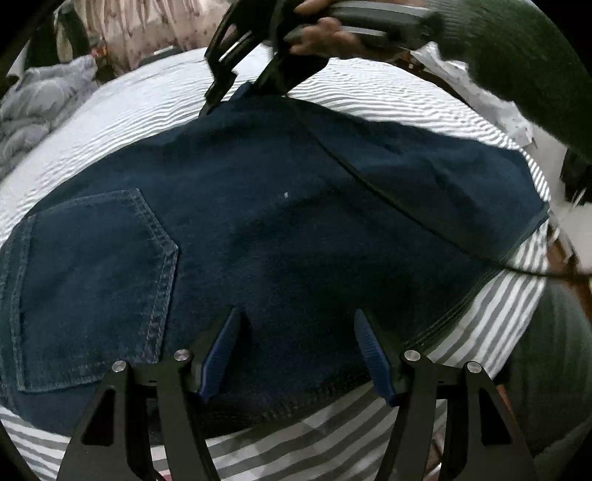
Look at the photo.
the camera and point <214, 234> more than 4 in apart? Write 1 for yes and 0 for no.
1
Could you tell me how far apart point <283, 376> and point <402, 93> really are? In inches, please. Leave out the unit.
21
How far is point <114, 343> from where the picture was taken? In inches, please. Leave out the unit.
4
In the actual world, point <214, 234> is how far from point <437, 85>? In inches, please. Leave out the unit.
76
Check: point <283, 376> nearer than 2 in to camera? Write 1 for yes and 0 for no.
0
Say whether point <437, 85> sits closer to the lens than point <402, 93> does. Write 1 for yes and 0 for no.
0
